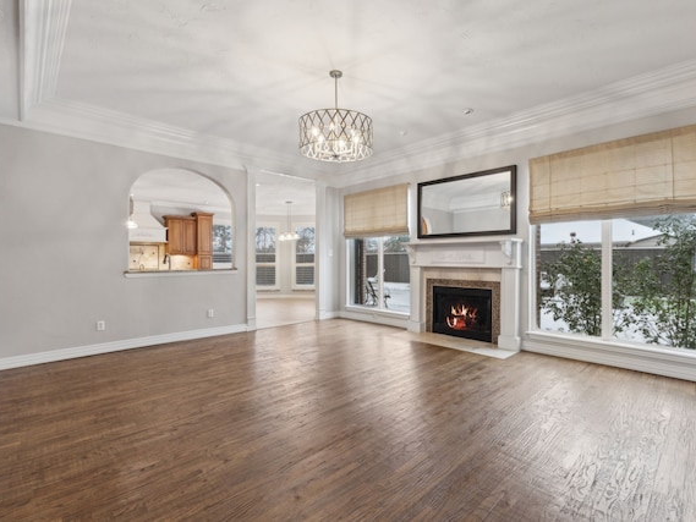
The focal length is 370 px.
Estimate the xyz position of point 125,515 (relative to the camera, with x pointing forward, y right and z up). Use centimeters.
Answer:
(170, -100, -115)

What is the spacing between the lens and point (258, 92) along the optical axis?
152 inches

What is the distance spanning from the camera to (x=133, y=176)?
490 centimetres

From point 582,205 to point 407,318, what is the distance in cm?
304

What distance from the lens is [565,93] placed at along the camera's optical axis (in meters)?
3.74

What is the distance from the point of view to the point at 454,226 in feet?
17.5

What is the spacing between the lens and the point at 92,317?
4.58m

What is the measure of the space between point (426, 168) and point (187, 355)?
4232 mm

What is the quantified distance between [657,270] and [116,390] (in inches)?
210

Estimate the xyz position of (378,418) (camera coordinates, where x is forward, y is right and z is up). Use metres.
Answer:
(2.64, 0.23, -1.14)

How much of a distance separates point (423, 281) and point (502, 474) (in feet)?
12.7

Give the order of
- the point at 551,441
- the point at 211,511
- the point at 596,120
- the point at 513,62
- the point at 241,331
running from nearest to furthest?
the point at 211,511 → the point at 551,441 → the point at 513,62 → the point at 596,120 → the point at 241,331

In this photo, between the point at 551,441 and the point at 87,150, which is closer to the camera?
the point at 551,441

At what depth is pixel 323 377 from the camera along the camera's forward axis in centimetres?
360

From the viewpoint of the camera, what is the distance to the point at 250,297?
234 inches

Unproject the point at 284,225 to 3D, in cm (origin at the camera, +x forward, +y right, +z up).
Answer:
(1165, -199, 112)

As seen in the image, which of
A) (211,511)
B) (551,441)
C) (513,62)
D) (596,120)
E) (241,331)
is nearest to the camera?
(211,511)

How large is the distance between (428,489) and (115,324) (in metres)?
4.43

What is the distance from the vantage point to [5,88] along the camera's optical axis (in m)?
3.50

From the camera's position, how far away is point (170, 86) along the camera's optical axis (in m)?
3.77

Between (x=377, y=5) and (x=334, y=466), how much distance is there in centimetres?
297
